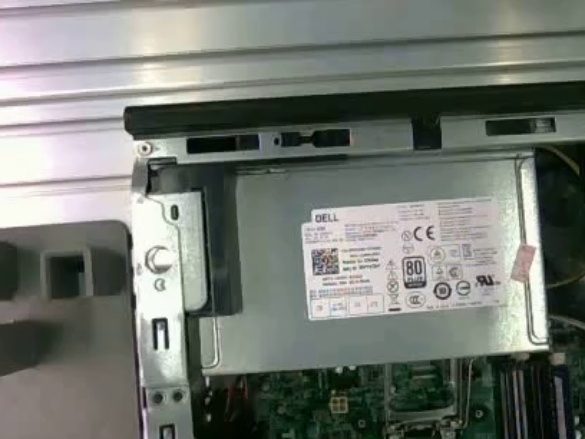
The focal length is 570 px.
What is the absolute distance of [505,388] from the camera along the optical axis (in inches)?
13.63

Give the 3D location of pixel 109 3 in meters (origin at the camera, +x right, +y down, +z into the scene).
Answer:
(-0.123, -0.145, 0.397)

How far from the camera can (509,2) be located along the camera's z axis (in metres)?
0.395

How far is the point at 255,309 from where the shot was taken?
217mm

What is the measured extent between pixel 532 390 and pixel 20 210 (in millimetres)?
351

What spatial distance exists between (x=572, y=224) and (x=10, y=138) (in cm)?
37.8

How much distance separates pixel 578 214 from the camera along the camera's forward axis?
0.370 metres

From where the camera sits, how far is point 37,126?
0.389 metres

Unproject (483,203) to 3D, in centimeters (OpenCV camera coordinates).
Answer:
(7.5, -0.6, 22.0)

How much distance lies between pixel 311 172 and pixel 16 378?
0.262 meters

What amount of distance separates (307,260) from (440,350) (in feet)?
0.204

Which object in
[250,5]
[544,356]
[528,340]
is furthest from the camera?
[250,5]

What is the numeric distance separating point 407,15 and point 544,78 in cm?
10.3

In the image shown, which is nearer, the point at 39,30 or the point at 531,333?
the point at 531,333

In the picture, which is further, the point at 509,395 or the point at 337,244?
the point at 509,395

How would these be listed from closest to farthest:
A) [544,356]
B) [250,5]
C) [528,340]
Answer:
[528,340] < [544,356] < [250,5]

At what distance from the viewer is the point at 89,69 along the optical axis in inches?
15.46

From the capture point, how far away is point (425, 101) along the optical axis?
0.211m

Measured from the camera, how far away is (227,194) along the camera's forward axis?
0.703 ft

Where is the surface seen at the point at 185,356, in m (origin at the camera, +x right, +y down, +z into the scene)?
(-0.038, 0.049, 0.203)

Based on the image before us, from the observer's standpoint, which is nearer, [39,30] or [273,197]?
[273,197]

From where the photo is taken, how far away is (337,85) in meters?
0.389

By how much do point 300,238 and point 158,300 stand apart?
5.8 centimetres
